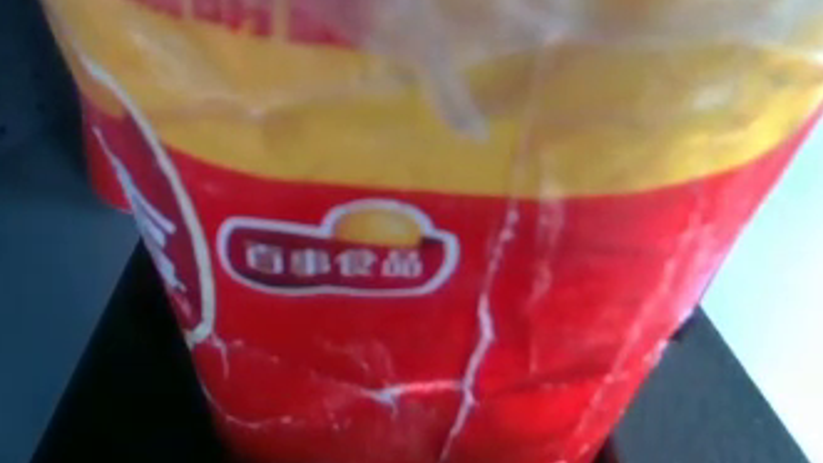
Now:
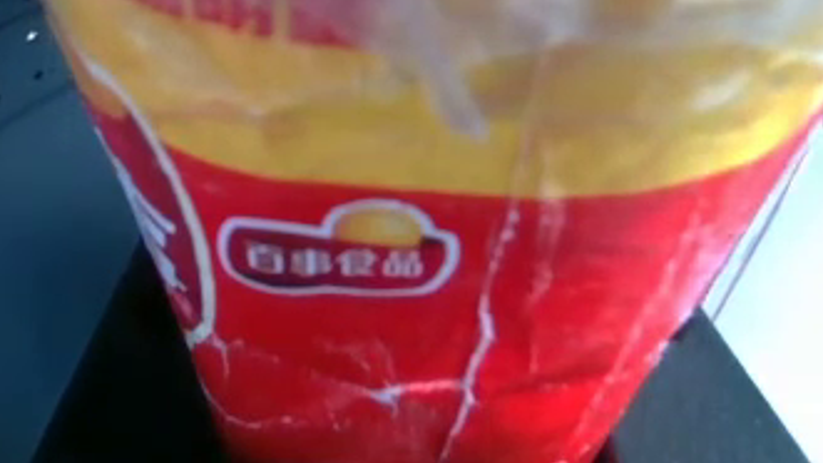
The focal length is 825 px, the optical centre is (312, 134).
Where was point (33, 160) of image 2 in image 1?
out of view
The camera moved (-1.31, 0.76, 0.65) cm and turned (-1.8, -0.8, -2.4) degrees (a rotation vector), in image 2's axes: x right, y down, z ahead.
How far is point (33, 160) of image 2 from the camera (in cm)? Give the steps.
In image 1: out of view, so can't triangulate
Estimated depth: about 38.3 cm
